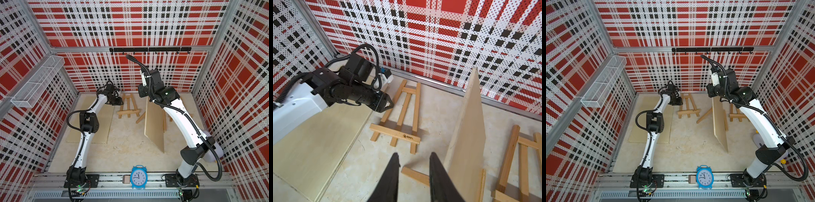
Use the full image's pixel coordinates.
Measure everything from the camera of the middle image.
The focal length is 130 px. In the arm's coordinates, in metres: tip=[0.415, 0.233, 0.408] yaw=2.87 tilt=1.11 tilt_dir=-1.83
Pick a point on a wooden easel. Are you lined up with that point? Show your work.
Wooden easel: at (401, 119)
Where the gripper would land if lowered vertically: (414, 184)
Offset right in the picture ~ -0.050 m
Offset up in the picture ~ 0.202 m
Picture right, in the arm's axes = (cos(yaw), sin(yaw)) = (cos(2.87), sin(2.87)) = (-0.963, 0.268)
Picture up, in the arm's axes = (-sin(yaw), cos(yaw)) = (-0.268, -0.963)
Move = offset right * picture right + offset up * picture up = -0.050 * (-0.963, 0.268) + 0.202 * (-0.268, -0.963) = (-0.006, -0.208) m
New position = tip + move = (0.415, 0.233) + (-0.006, -0.208) = (0.409, 0.025) m
Distance to move = sqrt((-0.006)**2 + (-0.208)**2) = 0.208 m
Lined up (within 0.02 m)? 0.208 >= 0.02, so no
